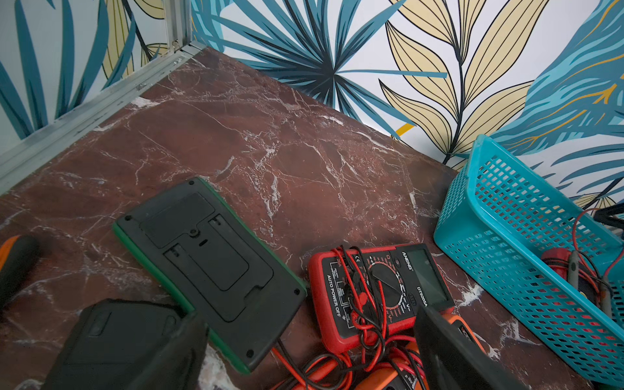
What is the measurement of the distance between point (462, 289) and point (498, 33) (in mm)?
412

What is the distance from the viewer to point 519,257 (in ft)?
0.902

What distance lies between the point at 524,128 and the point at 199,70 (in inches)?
26.67

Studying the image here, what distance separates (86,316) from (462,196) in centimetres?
39.9

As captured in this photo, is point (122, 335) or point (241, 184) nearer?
point (122, 335)

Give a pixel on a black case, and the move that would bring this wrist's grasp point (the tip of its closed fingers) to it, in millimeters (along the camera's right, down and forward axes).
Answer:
[111, 337], offset (-132, 38, 49)

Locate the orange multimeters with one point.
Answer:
(388, 378)

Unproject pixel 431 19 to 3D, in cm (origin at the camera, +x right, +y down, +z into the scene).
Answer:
(20.9, -28.5, 38.0)

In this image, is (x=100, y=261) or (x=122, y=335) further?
(x=100, y=261)

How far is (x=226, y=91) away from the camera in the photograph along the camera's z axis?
1.252 ft

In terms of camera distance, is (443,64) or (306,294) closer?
(306,294)

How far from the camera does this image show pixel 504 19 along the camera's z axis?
0.366 meters

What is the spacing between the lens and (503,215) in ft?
1.534

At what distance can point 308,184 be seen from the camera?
33.4 centimetres

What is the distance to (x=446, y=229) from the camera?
33.4 cm

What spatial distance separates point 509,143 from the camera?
0.511m

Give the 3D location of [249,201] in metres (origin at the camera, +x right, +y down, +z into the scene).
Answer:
(-0.079, 0.009, 0.280)

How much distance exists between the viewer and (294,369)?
188 millimetres

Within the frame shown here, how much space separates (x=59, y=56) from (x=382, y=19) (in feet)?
1.560
